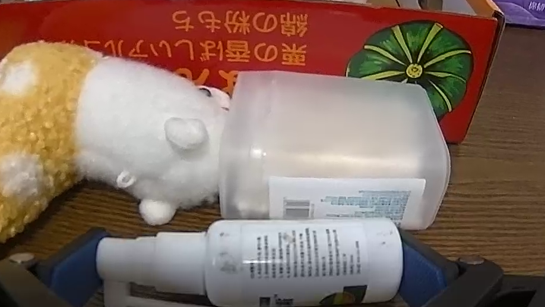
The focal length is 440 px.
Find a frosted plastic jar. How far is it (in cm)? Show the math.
Pixel: (330, 152)
Endpoints: (221, 143), (449, 157)
Span in the image = √((449 - 221)² + (157 - 143)²) = 228 px
Physical span ≈ 8.3 cm
Distance from the camera = focal length · physical span / span in the image = 440 · 8.3 / 228 = 16.0 cm
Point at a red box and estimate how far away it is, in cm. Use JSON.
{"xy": [189, 52], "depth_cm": 20.1}
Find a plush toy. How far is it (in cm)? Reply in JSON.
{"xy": [69, 141], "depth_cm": 16.8}
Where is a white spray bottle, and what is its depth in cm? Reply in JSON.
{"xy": [278, 266], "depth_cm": 11.6}
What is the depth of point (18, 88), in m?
0.165
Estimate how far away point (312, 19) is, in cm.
18.2
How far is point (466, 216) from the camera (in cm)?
17.5
